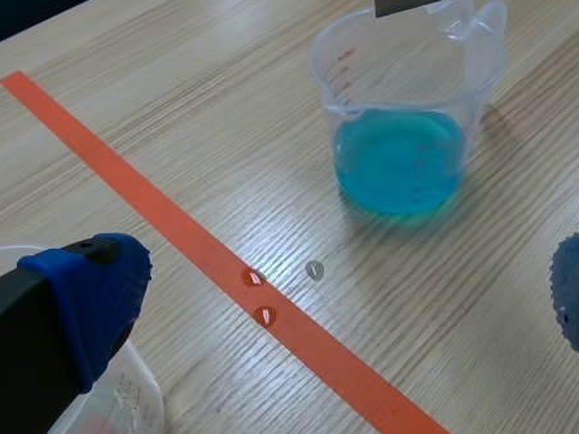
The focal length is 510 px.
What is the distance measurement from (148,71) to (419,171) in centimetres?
26.3

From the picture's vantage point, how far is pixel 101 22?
0.49 meters

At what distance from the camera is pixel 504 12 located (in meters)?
0.27

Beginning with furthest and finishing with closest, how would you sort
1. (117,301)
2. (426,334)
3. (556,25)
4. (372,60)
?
1. (556,25)
2. (372,60)
3. (426,334)
4. (117,301)

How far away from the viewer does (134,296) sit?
10.6 centimetres

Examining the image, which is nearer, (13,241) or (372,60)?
(372,60)

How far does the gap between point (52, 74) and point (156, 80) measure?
9.7 centimetres

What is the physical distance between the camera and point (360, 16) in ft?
0.90

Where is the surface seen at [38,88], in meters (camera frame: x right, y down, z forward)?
(-0.206, -0.105, 0.427)

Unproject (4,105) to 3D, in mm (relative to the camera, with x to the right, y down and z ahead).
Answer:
(-228, -89, 418)

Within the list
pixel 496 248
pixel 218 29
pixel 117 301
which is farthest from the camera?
pixel 218 29

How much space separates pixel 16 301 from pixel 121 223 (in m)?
0.25

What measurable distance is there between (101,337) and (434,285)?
0.20 meters

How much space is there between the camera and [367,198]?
0.28m

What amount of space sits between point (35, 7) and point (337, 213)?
1.390ft

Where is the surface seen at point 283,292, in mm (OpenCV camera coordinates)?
(-3, 40, 268)

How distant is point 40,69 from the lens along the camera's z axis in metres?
0.45

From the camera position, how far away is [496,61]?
0.776 feet

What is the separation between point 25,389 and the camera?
0.08m

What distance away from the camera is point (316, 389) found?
23.1 cm

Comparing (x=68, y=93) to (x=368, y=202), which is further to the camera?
(x=68, y=93)

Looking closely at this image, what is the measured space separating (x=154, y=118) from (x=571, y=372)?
1.020 ft

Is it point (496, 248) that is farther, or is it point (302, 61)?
point (302, 61)
